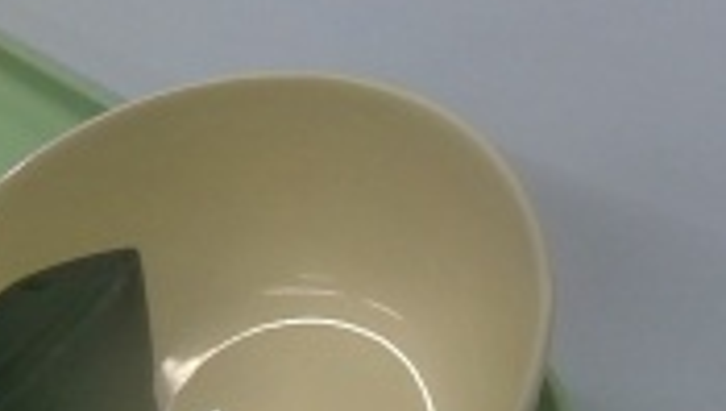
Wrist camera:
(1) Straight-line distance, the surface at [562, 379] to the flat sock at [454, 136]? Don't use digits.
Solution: No flat sock in this image
(2) The surface at [250, 201] is how far from the camera? Don't use digits.
Solution: Eight inches
(3) Is the gap between the camera and the bowl at [234, 367] smaller than 6 inches? Answer yes or no.
Solution: No
